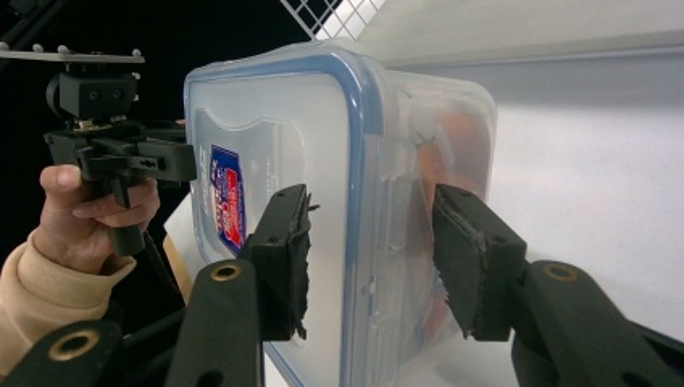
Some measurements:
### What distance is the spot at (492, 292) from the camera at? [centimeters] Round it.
7 cm

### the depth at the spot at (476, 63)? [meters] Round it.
0.26 m

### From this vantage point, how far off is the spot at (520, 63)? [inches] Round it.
9 in

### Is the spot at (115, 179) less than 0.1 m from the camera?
nope

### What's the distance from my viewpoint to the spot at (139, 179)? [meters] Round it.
0.28 m

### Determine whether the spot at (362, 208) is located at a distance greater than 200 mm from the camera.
nope

